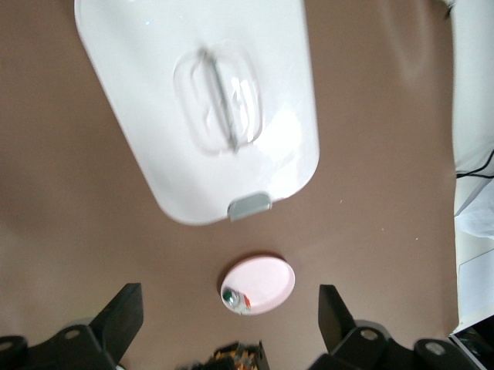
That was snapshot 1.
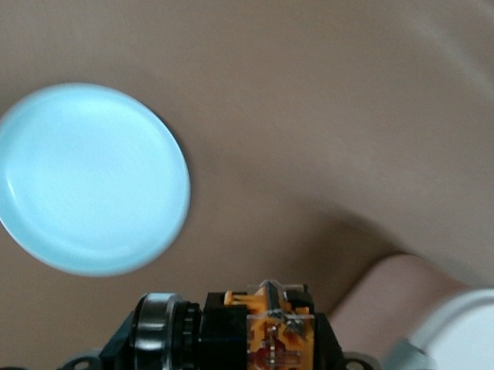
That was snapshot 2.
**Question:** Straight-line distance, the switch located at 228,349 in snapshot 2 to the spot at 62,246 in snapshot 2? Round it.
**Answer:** Roughly 31 cm in a straight line.

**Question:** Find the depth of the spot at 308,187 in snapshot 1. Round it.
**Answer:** 64 cm.

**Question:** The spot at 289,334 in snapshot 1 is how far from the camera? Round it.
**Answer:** The camera is 87 cm from the spot at 289,334 in snapshot 1.

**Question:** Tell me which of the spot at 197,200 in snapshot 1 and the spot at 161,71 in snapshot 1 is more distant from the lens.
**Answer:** I'd go with the spot at 197,200 in snapshot 1.

